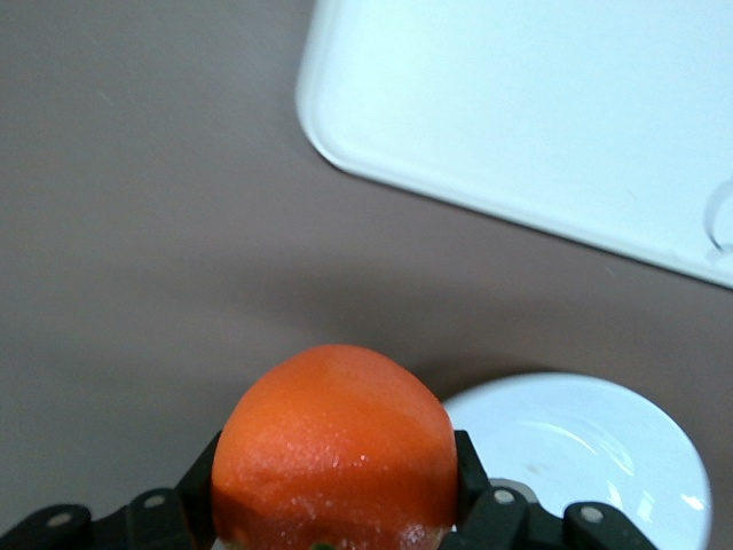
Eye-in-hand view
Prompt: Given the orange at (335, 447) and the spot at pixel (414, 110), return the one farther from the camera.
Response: The spot at pixel (414, 110)

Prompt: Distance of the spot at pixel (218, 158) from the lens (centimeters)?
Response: About 24.2cm

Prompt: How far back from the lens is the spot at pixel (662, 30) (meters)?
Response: About 0.238m

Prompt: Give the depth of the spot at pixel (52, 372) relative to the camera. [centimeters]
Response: About 26.4cm

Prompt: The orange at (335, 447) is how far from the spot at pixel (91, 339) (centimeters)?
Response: About 21.5cm

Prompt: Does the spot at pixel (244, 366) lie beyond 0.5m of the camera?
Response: No

